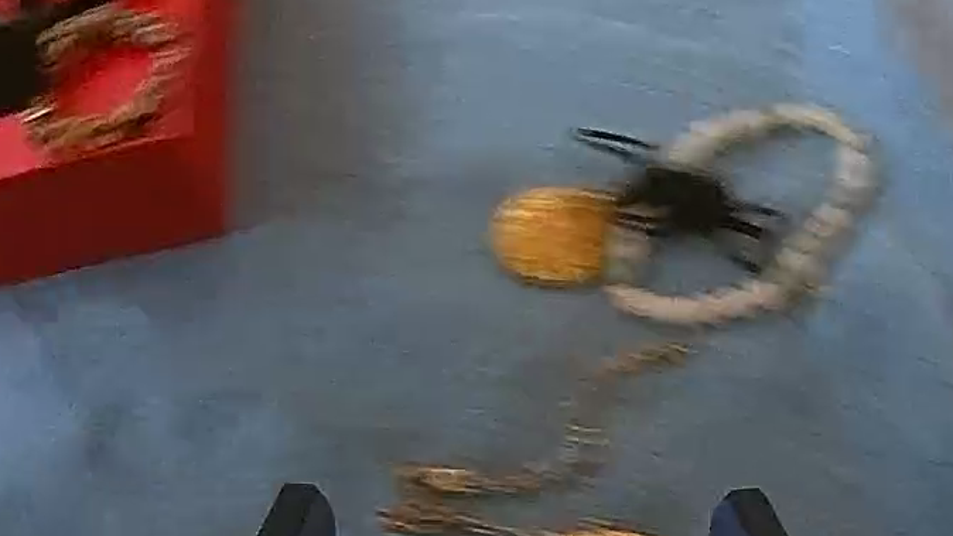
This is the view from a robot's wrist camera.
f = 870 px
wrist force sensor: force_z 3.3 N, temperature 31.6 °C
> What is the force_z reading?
3.3 N
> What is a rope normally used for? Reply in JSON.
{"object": "rope", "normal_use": "tying, pulling or securing things"}
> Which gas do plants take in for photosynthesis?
Carbon dioxide
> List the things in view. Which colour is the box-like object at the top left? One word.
Red
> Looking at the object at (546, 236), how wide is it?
Around 0.026 m
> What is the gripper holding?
The gripper doesn't appear to be holding anything.
